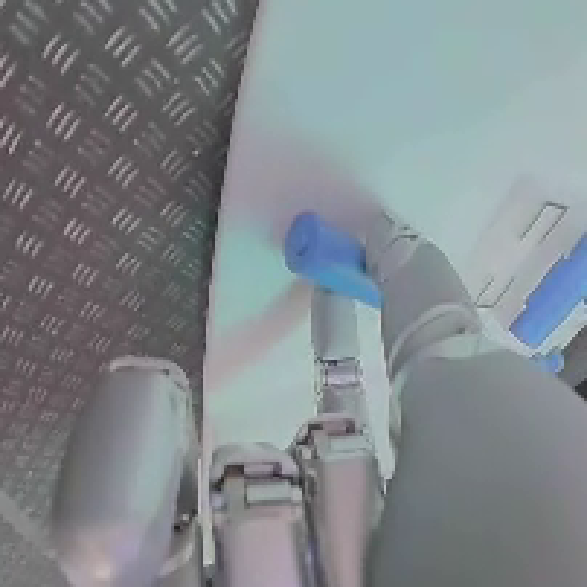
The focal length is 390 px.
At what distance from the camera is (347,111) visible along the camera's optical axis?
98 mm

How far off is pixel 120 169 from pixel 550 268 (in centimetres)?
17.7

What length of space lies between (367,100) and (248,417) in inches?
4.90

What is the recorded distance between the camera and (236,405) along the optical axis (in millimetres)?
169

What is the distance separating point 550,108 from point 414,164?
0.05 meters

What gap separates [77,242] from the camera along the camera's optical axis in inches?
3.91

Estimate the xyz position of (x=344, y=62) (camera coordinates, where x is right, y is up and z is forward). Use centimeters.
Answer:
(0.9, 4.4, 8.9)

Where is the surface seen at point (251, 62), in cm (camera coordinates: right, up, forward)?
(-1.1, 4.0, 8.4)

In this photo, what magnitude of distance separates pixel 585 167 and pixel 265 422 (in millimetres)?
178

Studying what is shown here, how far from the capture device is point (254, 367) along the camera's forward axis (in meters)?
0.16

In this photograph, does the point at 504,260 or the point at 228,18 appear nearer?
the point at 228,18

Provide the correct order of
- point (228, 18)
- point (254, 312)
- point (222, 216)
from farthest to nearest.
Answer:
point (254, 312), point (222, 216), point (228, 18)

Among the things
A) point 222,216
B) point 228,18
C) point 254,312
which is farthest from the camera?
point 254,312

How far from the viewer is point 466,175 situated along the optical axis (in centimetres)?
12.6

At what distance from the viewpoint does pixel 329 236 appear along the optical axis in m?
0.11

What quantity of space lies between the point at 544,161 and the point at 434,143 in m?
0.06

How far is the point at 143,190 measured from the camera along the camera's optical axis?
99mm

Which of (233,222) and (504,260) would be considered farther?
(504,260)

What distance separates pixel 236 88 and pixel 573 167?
0.14m

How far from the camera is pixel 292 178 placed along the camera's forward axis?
0.349 feet

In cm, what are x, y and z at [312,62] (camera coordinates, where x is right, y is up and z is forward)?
(0.2, 4.2, 8.7)

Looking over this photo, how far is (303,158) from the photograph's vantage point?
10.3 centimetres

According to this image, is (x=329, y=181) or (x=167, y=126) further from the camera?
(x=329, y=181)
